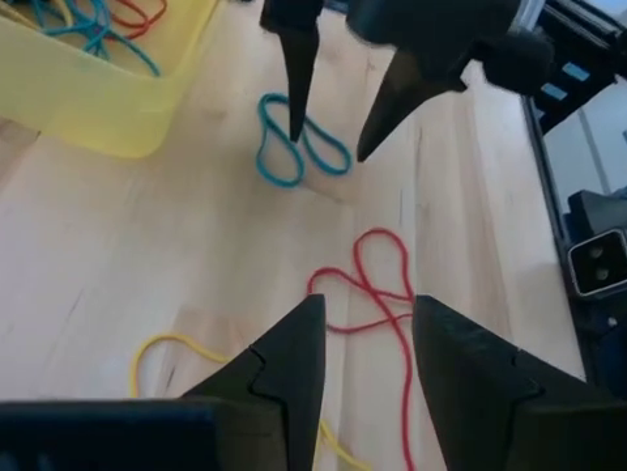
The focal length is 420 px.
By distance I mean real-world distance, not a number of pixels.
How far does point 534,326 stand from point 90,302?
27.4 centimetres

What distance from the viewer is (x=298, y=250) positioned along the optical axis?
0.790 ft

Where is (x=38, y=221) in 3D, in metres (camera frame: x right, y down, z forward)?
(-0.123, -0.006, 0.194)

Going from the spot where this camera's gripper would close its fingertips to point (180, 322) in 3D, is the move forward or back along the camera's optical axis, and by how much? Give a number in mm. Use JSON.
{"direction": "forward", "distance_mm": 88}

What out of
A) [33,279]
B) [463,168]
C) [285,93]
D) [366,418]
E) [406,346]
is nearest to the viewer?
[33,279]

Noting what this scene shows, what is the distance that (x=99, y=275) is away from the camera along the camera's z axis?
193 millimetres

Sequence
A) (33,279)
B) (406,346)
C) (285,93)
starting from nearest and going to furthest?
(33,279) → (406,346) → (285,93)

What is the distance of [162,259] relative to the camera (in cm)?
20.8

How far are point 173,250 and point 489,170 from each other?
27.1cm

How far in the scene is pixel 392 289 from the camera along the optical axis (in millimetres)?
254

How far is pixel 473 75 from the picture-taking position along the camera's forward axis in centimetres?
42.7

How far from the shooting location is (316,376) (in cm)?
8.4

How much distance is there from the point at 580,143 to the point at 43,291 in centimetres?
274.9

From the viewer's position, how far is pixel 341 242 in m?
0.255

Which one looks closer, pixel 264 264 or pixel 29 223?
pixel 29 223

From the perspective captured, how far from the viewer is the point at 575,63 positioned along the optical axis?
60.6 cm

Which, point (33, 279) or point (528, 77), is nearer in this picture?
point (33, 279)

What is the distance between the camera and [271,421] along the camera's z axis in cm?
5.0

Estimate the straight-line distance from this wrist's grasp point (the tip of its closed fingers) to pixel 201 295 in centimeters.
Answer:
12.0

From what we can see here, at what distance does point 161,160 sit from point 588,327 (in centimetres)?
31.7

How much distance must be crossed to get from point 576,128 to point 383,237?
8.744 feet

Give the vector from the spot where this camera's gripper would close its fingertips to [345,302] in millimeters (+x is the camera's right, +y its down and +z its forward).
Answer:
(3, 18, 128)

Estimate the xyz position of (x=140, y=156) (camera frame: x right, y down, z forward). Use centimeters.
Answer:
(-9.2, -4.2, 22.9)

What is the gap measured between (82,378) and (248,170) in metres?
0.137

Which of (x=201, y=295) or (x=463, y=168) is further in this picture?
(x=463, y=168)

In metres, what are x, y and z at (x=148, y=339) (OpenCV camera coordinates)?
(-0.072, 0.046, 0.188)

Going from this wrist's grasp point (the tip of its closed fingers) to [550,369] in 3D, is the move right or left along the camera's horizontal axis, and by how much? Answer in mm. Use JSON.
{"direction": "right", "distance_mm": 23}
